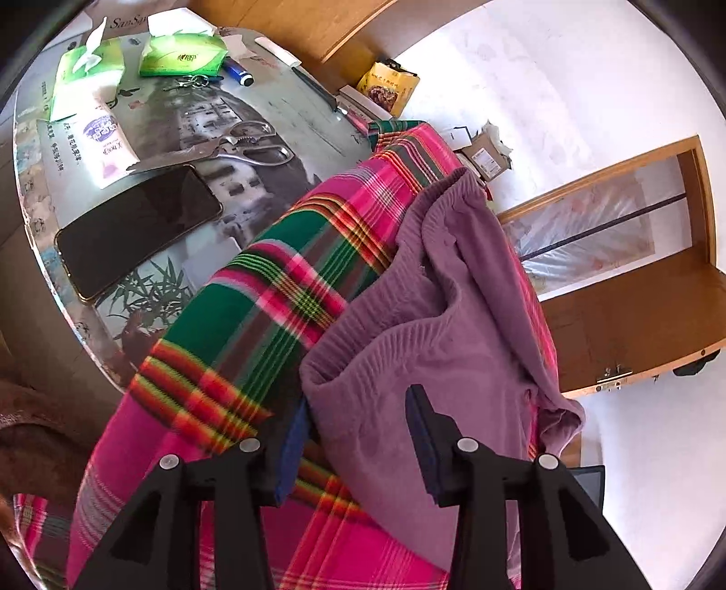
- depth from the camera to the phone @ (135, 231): 175 mm.
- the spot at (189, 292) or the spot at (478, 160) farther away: The spot at (478, 160).
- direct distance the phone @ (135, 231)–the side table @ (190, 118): 182 mm.
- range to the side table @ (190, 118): 229 mm.
